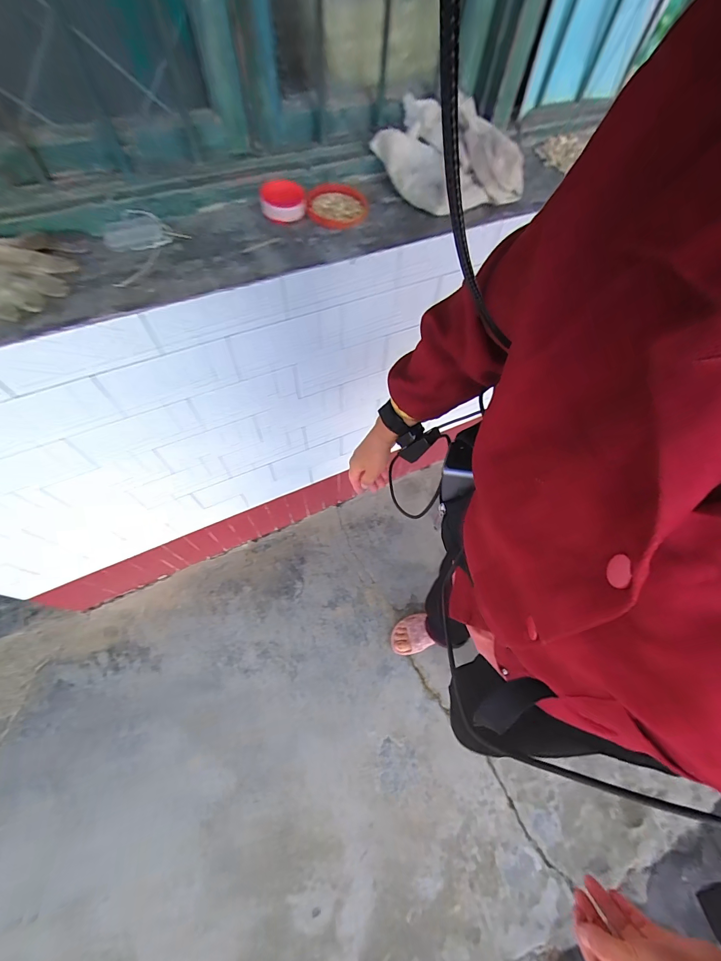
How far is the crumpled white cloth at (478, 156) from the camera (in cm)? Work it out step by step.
Endpoints: (371, 152), (521, 152)
True size: about 25.0 cm
Apparent size = 521 - 371 = 150 px
Focal length: about 370 px
Distance = focal length * true size / apparent size = 370 * 25.0 / 150 = 61.7 cm
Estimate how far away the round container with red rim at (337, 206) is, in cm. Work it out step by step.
Endpoints: (306, 206), (368, 206)
True size: about 9.9 cm
Apparent size = 368 - 306 = 62 px
Distance = focal length * true size / apparent size = 370 * 9.9 / 62 = 59.1 cm
